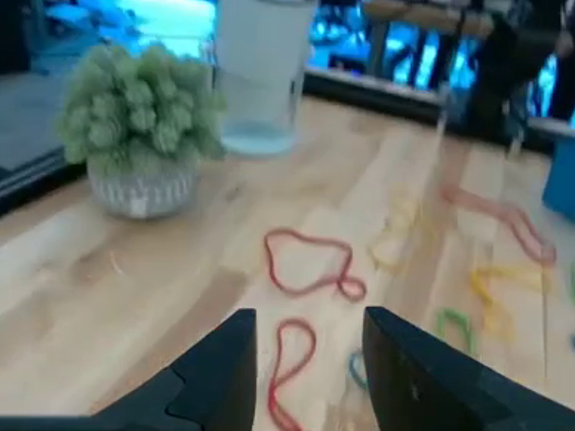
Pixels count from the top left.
How far to the side of the end effector does the spiky green plant ball lie?
Answer: 11.1 cm left.
What is the depth gap between the gripper fingertips and the spiky green plant ball, along the approach direction only?
Answer: Approximately 27.4 cm.
